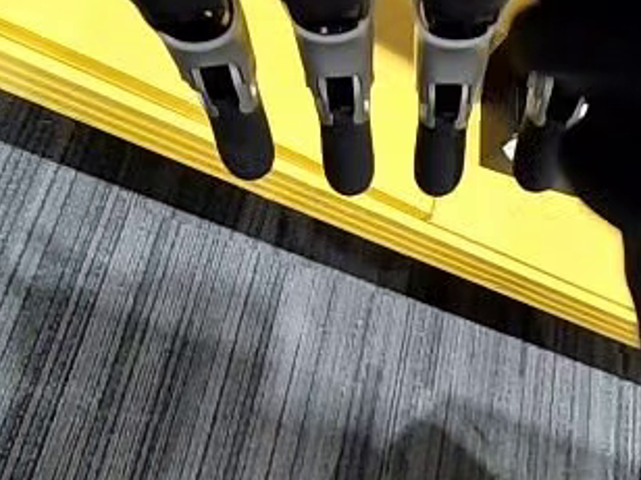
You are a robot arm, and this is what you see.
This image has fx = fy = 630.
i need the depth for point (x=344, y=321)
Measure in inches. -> 25 in
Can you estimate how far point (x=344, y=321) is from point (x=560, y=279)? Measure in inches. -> 9 in
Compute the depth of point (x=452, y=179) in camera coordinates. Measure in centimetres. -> 17 cm
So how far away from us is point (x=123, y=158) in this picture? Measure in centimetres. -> 63 cm
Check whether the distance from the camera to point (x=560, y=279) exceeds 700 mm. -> No
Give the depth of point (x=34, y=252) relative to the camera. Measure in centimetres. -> 57 cm
